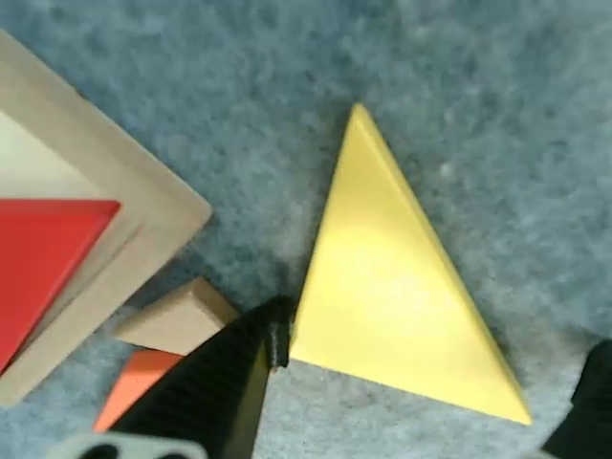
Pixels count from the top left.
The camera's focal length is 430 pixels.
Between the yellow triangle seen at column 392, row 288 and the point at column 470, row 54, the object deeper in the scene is the yellow triangle seen at column 392, row 288.
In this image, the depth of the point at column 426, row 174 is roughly nine centimetres.
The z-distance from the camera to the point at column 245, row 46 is eight centimetres.
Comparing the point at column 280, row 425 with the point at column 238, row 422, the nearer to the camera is the point at column 238, row 422.
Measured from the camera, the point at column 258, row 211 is ten centimetres away.
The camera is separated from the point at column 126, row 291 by eleven centimetres.
